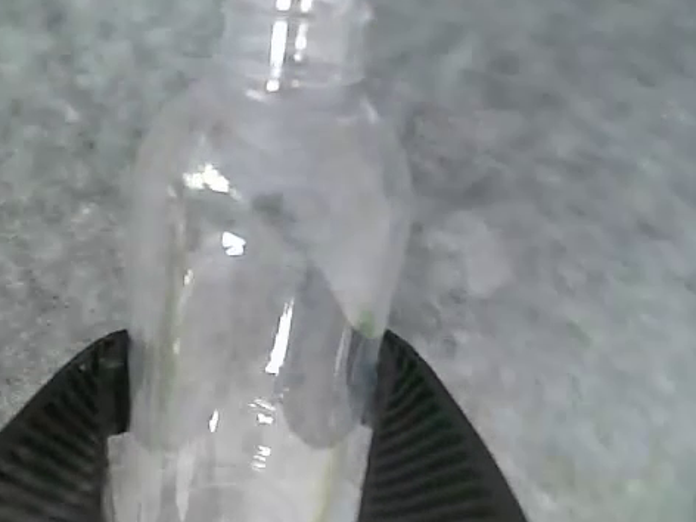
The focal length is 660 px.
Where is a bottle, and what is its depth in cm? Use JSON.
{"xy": [270, 217], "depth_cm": 13.9}
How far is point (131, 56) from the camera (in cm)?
14.3
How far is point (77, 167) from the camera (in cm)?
15.0
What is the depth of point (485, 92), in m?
0.152
